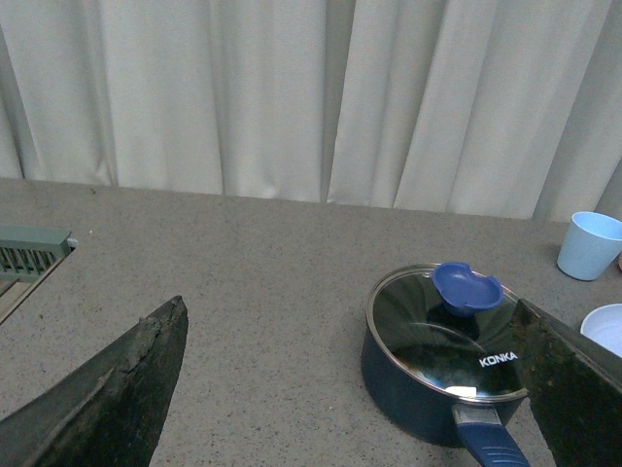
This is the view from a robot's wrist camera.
the spot at column 214, row 405 observed depth = 0.372 metres
Euclidean distance the spot at column 152, row 391 to the spot at column 151, row 145 = 0.685 metres
d(the spot at column 214, row 405, the spot at column 51, row 281) = 0.303 metres
distance between the spot at column 83, row 328 and the spot at column 604, row 48 = 0.826 metres
distant one of the spot at column 83, row 328, the spot at column 604, row 48 = The spot at column 604, row 48
the spot at column 51, row 281 vs the spot at column 513, row 398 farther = The spot at column 51, row 281
the spot at column 152, row 391/the spot at column 151, row 145 closer to camera = The spot at column 152, row 391
